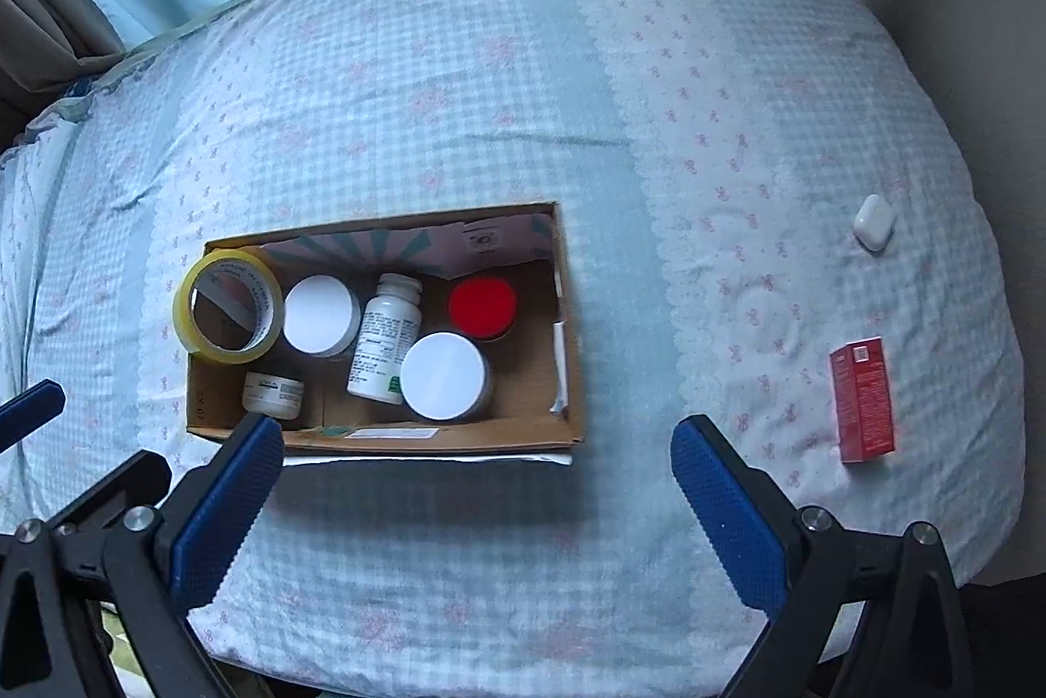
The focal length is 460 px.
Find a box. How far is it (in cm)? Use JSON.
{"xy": [858, 365], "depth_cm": 28.1}
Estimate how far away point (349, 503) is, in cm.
36.7
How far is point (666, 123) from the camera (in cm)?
41.2
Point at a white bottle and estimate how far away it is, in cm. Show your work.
Location: (388, 335)
Edge pixels: (373, 399), (401, 275)
Size in pixels = sqrt((401 - 373)**2 + (399 - 275)**2) = 127 px
Actual size ~ 10.4 cm
Distance = focal length * actual size / size in pixels = 460 * 10.4 / 127 = 37.7 cm
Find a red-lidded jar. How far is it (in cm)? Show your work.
Location: (483, 305)
Edge pixels: (448, 308), (517, 308)
Size in pixels = 517 - 448 = 69 px
Actual size ~ 5.3 cm
Distance = focal length * actual size / size in pixels = 460 * 5.3 / 69 = 35.3 cm
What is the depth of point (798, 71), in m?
0.397
